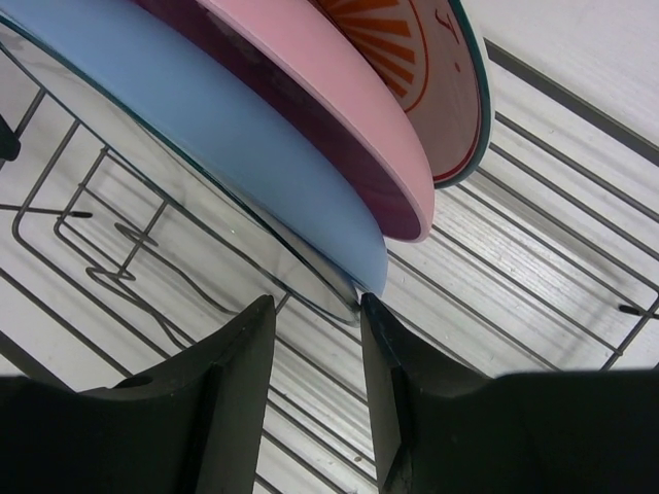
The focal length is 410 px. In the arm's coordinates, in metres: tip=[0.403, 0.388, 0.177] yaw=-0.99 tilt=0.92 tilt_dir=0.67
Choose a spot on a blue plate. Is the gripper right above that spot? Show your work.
Blue plate: at (163, 81)
Going straight down, the gripper lands at: (349, 285)
Gap right in the picture ≈ -0.029 m
Gap up in the picture ≈ 0.058 m
Picture right, in the arm's axes = (cos(yaw), sin(yaw)) = (cos(-0.99), sin(-0.99)) = (0.549, -0.836)
Picture up, in the arm's axes = (-sin(yaw), cos(yaw)) = (0.836, 0.549)
Move = gap right × picture right + gap up × picture up = -0.029 × (0.549, -0.836) + 0.058 × (0.836, 0.549) = (0.033, 0.056) m
New position = tip + move = (0.403, 0.388) + (0.033, 0.056) = (0.436, 0.444) m
Length of the move = √(0.033² + 0.056²) = 0.065 m
Lined up (within 0.02 m)? 0.065 ≥ 0.02, so no
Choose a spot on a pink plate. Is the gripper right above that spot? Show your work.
Pink plate: at (289, 54)
Going straight down, the gripper lands at: (349, 285)
Gap right in the picture ≈ 0.002 m
Gap up in the picture ≈ 0.065 m
Picture right, in the arm's axes = (cos(yaw), sin(yaw)) = (cos(-0.99), sin(-0.99)) = (0.549, -0.836)
Picture up, in the arm's axes = (-sin(yaw), cos(yaw)) = (0.836, 0.549)
Move = gap right × picture right + gap up × picture up = 0.002 × (0.549, -0.836) + 0.065 × (0.836, 0.549) = (0.055, 0.034) m
New position = tip + move = (0.403, 0.388) + (0.055, 0.034) = (0.458, 0.422) m
Length of the move = √(0.055² + 0.034²) = 0.065 m
Lined up (within 0.02 m)? 0.065 ≥ 0.02, so no
